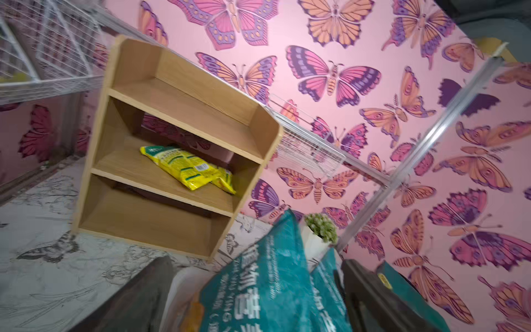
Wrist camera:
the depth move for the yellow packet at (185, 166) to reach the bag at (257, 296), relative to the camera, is closer
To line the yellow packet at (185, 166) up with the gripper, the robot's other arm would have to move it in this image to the right.
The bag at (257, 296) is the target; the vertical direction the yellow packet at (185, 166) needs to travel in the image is down.
